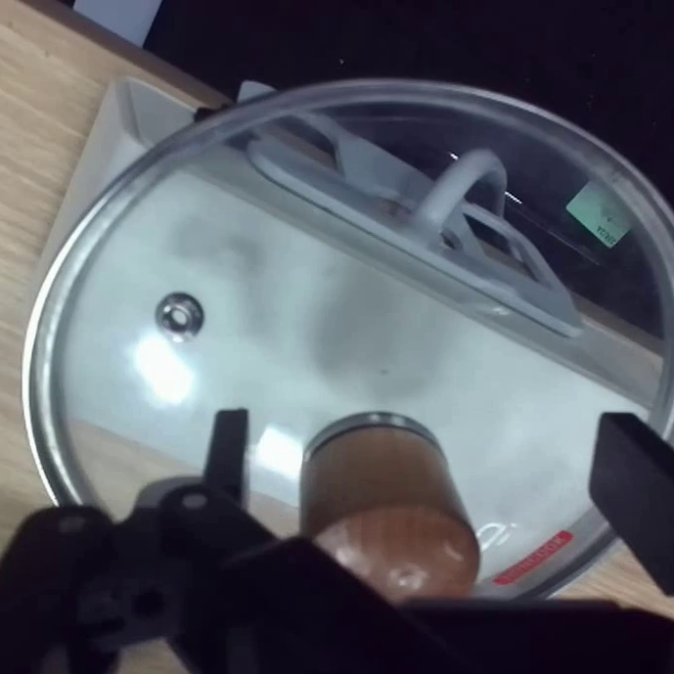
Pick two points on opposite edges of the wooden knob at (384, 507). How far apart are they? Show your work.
Real span: about 3.3 cm
Edge pixels: (302, 514), (459, 501)
Span in pixels = sqrt((459 - 302)^2 + (514 - 501)^2) = 158 px
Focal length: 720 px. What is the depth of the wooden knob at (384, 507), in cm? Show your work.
Depth = focal length * real span / span in pixels = 720 * 3.3 / 158 = 15.0 cm
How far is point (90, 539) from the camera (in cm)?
10.6
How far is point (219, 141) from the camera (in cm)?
17.7
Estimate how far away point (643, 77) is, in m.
0.960
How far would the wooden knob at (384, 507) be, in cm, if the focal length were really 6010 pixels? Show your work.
Depth = focal length * real span / span in pixels = 6010 * 3.3 / 158 = 125.5 cm
